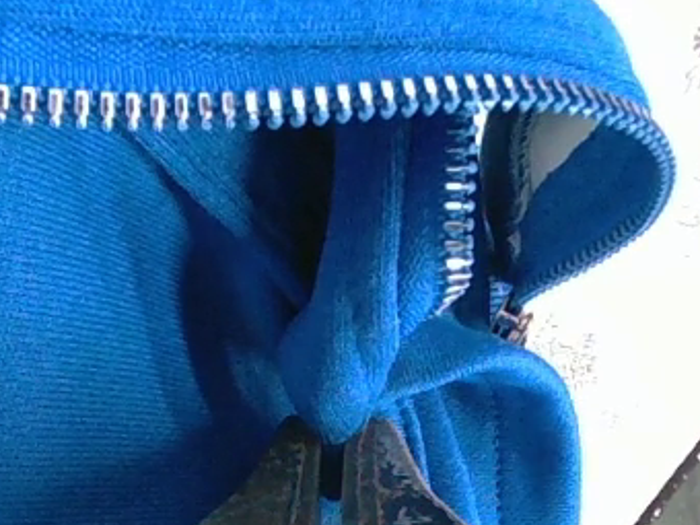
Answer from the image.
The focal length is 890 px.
Operator: Check whether the distance from the camera to the spot at <398, 326> is below 2 inches. Reply YES or NO.
Robot: NO
Operator: Now find how far the spot at <285, 285> is from the silvery zipper teeth at <99, 101>. Measure in inches.
Robot: approximately 2.0 inches
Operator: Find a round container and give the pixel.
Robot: The camera can't see the round container from here.
